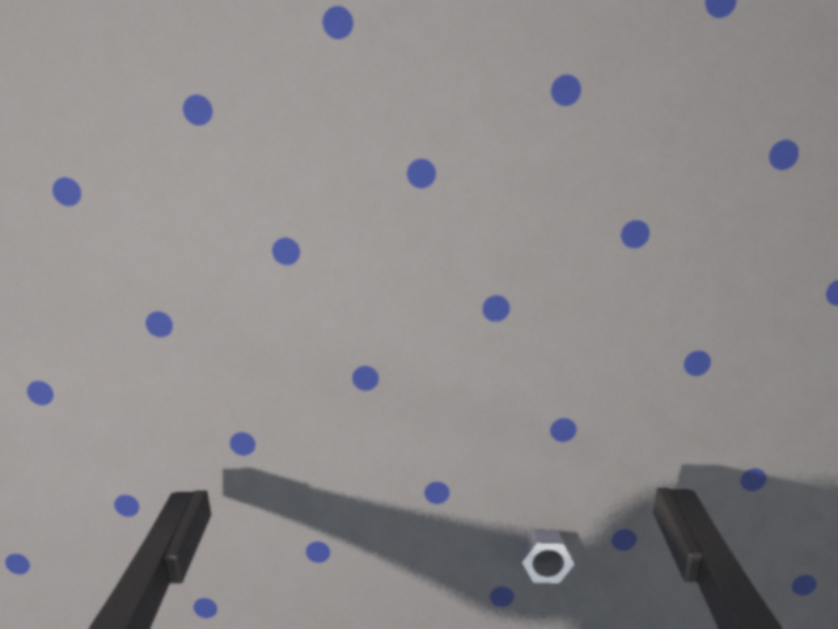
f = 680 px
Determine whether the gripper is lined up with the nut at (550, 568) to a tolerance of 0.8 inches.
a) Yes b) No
b
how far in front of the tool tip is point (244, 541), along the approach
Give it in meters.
0.007 meters.
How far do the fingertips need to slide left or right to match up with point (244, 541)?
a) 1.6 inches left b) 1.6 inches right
a
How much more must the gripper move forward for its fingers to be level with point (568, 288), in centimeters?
1.5 centimeters.
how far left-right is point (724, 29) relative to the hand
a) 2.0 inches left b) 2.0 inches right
b
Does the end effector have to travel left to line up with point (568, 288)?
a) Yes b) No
b
